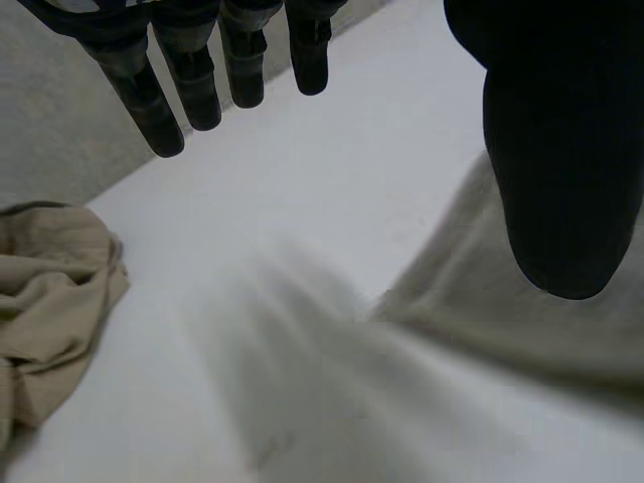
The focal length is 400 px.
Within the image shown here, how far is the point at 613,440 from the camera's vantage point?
5.81 inches

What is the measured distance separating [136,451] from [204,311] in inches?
3.96

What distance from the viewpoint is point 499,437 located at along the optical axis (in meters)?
0.163

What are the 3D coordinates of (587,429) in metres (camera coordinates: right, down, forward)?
(0.103, 0.072, 0.153)

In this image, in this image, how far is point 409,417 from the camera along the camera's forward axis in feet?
0.602

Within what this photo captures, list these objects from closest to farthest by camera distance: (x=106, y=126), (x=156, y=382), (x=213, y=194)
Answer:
(x=156, y=382), (x=213, y=194), (x=106, y=126)

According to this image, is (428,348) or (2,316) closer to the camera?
(428,348)

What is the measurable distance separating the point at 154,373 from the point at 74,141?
0.479 meters

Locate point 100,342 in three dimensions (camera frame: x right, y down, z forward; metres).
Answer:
(-0.182, 0.080, 0.321)

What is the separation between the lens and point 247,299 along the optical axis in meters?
0.289

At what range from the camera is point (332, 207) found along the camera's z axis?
0.330 metres

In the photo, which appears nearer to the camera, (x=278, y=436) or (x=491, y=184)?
(x=278, y=436)

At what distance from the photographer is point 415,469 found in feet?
0.546

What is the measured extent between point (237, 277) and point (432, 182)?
6.62 inches

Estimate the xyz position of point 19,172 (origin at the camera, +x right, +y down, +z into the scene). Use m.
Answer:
(-0.440, -0.105, 0.568)

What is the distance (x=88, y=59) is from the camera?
561mm

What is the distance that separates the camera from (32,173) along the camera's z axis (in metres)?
0.576

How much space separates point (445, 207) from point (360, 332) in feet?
0.364

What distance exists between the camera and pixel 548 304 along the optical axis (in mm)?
197

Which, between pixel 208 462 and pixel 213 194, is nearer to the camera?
pixel 208 462

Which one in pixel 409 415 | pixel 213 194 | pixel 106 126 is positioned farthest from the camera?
pixel 106 126

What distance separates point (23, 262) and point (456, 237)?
1.063ft

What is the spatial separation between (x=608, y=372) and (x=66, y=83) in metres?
0.687
